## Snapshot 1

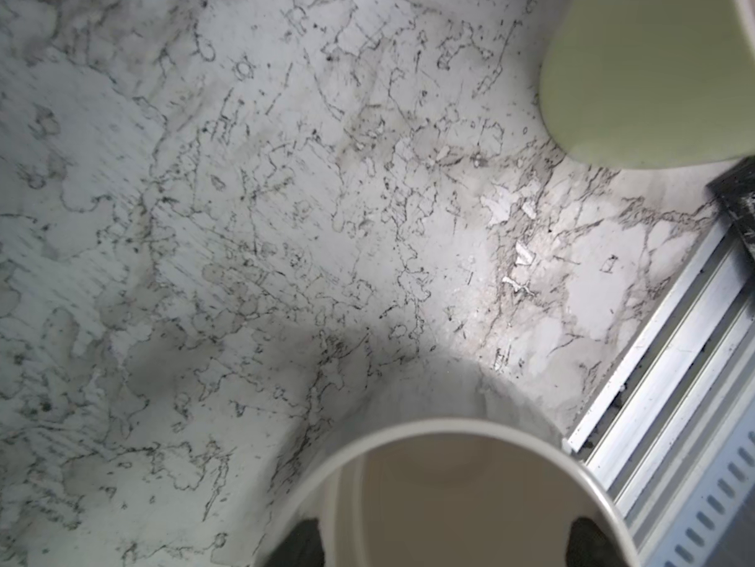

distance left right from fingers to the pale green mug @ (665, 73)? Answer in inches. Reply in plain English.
I need to move sideways to line up with the pale green mug @ (665, 73), and the move is 2.3 inches right.

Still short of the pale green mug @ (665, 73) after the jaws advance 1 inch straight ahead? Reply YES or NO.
YES

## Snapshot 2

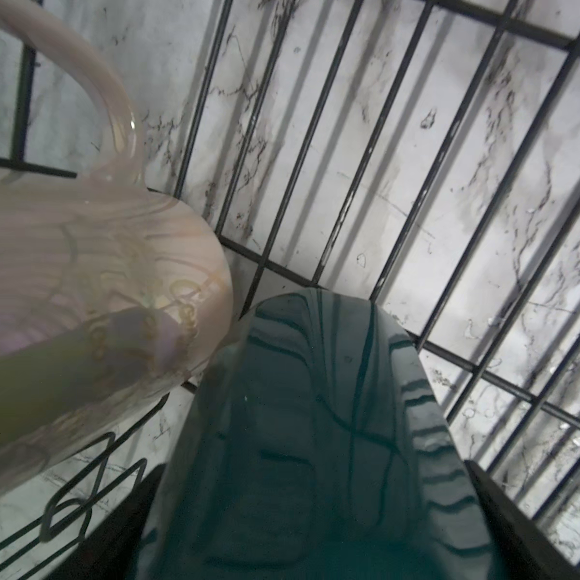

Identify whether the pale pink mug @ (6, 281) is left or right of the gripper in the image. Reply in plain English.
Horizontally, the pale pink mug @ (6, 281) is offset from the gripper to the left.

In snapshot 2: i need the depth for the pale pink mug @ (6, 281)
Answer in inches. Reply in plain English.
Relative to the camera, the pale pink mug @ (6, 281) sits at a depth of 2.7 inches.

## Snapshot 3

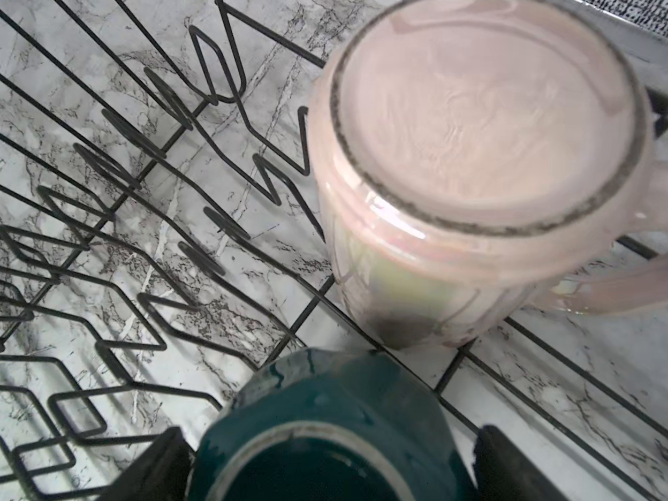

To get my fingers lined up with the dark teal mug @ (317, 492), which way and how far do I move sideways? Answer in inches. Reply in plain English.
Measured left/right from the fingertips, the dark teal mug @ (317, 492) sits 0.1 inches left.

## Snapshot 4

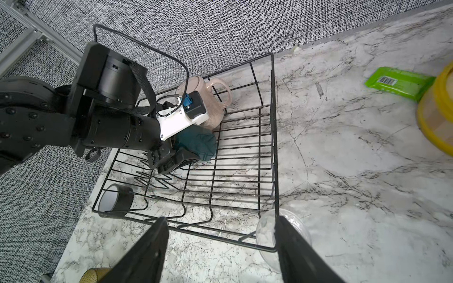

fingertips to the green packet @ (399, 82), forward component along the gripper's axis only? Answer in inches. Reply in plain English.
The axial distance from the jaws to the green packet @ (399, 82) is 9.7 inches.

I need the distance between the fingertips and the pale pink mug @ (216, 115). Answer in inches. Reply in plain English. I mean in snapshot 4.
The pale pink mug @ (216, 115) sits 13.3 inches from the gripper's fingertips.

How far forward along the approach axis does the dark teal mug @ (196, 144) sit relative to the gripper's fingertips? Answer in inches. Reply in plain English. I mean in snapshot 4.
The dark teal mug @ (196, 144) lies ahead of the gripper tips, along the gripper axis, by 8.6 inches.

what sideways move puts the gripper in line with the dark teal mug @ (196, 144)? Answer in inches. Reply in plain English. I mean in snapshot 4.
Relative to the jaws, the side-to-side position of the dark teal mug @ (196, 144) is 2.1 inches left.

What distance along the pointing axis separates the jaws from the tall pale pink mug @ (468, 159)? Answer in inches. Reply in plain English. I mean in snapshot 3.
The remaining forward travel before the fingers are even with the tall pale pink mug @ (468, 159) is 0.7 inches.

